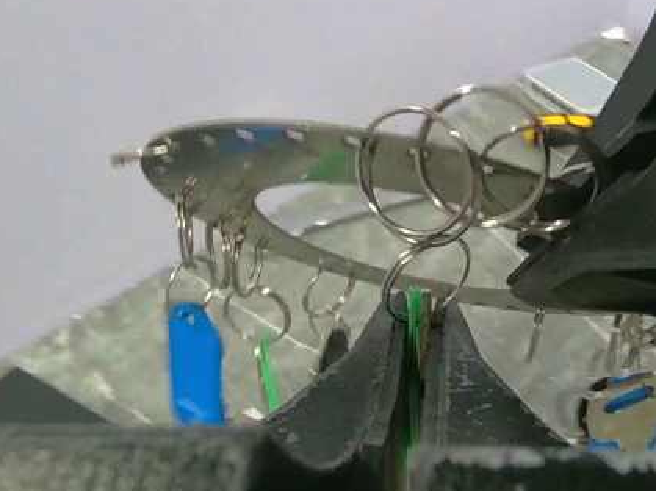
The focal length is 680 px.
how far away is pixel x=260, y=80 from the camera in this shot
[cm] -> 53.6 cm
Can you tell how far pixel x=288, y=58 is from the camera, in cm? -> 54.2 cm
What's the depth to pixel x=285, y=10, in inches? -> 20.4 in
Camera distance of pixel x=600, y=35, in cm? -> 78.1 cm
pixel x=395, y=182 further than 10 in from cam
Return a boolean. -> false
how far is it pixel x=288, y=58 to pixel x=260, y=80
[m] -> 0.029 m
